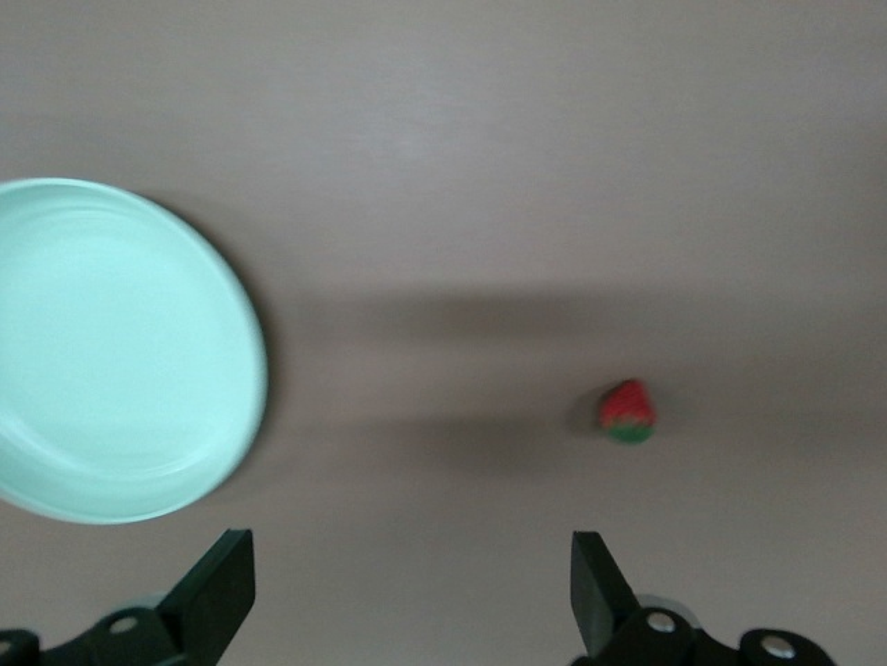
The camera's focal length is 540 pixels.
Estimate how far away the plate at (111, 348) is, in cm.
31.5
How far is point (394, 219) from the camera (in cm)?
30.5
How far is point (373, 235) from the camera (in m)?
0.307
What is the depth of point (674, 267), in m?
0.312
